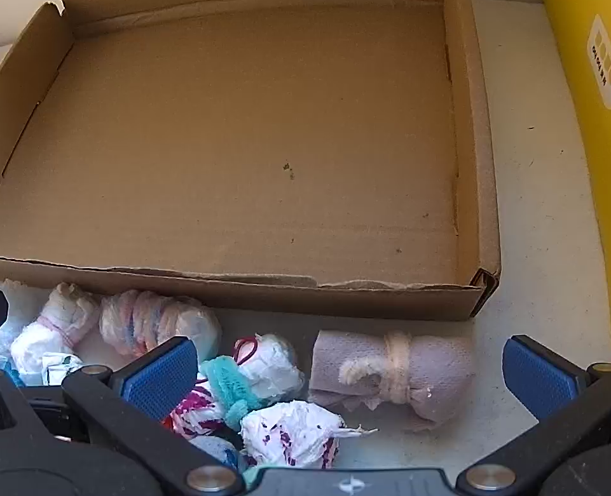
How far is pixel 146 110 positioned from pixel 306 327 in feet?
0.482

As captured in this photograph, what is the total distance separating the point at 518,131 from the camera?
19.5 centimetres

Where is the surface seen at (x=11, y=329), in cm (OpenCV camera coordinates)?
(-14.4, 3.9, 19.5)

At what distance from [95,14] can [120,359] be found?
23.0 centimetres

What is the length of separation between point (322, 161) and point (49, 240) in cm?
14.4

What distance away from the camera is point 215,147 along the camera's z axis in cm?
21.4

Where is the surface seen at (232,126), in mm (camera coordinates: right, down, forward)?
(-35, -57, 217)

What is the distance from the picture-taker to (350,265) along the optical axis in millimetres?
177

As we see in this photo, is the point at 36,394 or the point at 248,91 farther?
the point at 248,91

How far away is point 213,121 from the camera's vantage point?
0.725ft

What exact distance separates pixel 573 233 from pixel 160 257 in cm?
17.3

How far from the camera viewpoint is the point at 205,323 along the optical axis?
0.172 meters

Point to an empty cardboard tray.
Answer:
(472, 129)

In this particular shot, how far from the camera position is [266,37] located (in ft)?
0.789

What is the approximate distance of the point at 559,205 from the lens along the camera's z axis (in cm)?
17.6

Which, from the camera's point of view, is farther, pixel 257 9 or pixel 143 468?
pixel 257 9

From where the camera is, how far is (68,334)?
0.185m

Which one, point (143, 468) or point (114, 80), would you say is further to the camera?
point (114, 80)
